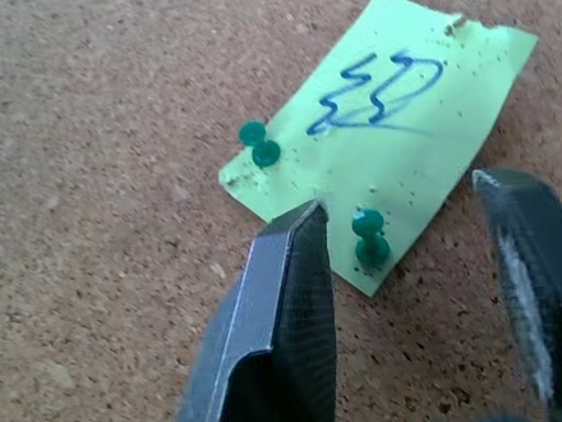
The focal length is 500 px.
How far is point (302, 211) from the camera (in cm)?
9.2
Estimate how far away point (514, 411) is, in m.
0.099
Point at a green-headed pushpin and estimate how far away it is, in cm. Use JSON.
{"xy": [250, 133], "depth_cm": 12.5}
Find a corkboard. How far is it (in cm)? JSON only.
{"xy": [132, 17], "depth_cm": 16.6}
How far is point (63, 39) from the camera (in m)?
0.164
